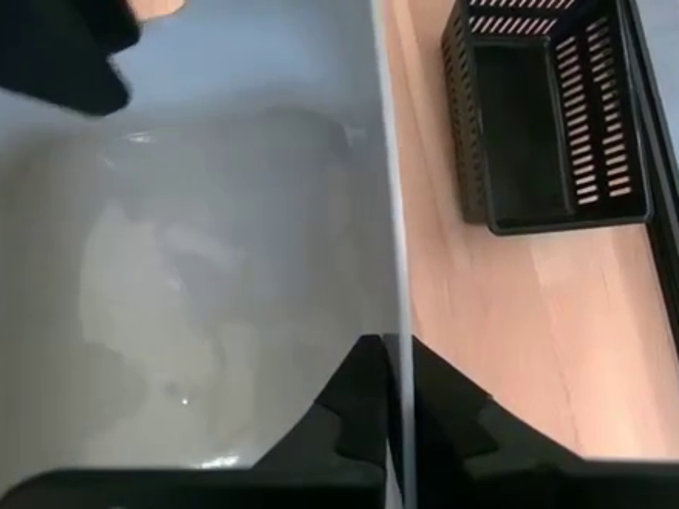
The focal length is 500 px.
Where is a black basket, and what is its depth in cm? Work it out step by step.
Position in the image: (542, 107)
Edges: (453, 120), (634, 102)
Size in pixels = sqrt((634 - 453)^2 + (120 - 102)^2) = 182 px
Physical size: about 11.8 cm
Distance = focal length * physical size / size in pixels = 500 * 11.8 / 182 = 32.4 cm
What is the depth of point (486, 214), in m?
0.300
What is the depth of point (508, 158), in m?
0.348
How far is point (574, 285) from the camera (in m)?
0.357
